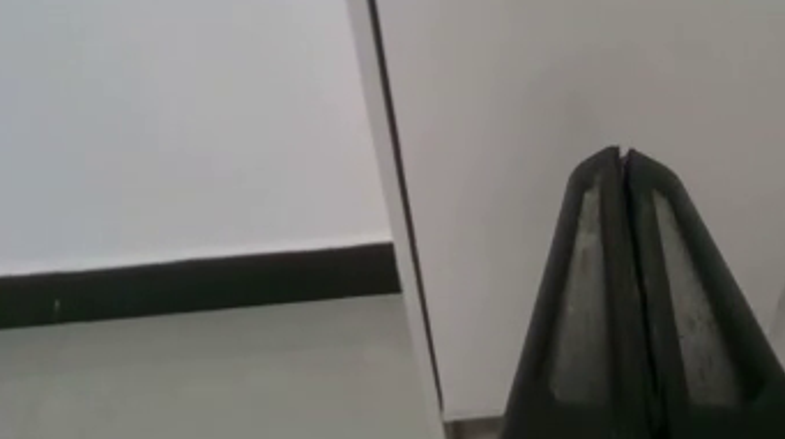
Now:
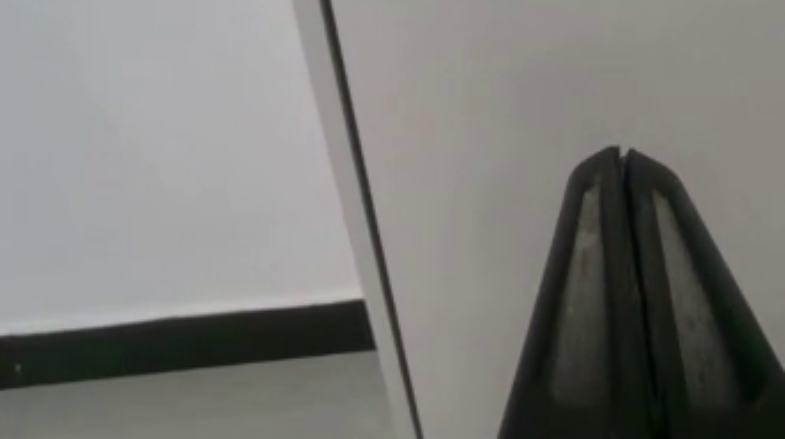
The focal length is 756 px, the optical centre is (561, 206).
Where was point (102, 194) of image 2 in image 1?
[140, 137]
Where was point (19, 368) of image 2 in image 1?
[58, 305]
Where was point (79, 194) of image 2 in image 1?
[119, 137]
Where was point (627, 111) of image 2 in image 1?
[611, 20]
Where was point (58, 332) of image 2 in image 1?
[95, 270]
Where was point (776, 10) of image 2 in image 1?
out of view
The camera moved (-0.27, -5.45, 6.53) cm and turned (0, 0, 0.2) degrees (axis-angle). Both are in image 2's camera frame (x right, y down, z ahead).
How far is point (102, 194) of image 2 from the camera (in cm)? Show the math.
In image 1: (140, 137)
Lens distortion: small
Without the rotation = (140, 137) rotated by (0, 0, -0.2) degrees = (140, 138)
Disparity in y = 138 - 194 = -56 px
Pixels from centre = 138 - 206 = -68 px
Depth = (focal length * move down - pixels from centre * move ahead) / disparity = (756 * (-5.45) - (-68) * 6.53) / (-56) = (-4120.2 - (-444.04)) / (-56) = -3676.16 / (-56) = 65.6 cm
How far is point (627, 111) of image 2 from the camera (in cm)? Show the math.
In image 1: (611, 20)
Lens distortion: small
Without the rotation = (611, 20) rotated by (0, 0, -0.2) degrees = (610, 20)
Disparity in y = 20 - 111 = -91 px
Pixels from centre = 20 - 206 = -186 px
Depth = (focal length * move down - pixels from centre * move ahead) / disparity = (756 * (-5.45) - (-186) * 6.53) / (-91) = (-4120.2 - (-1214.58)) / (-91) = -2905.62 / (-91) = 31.9 cm
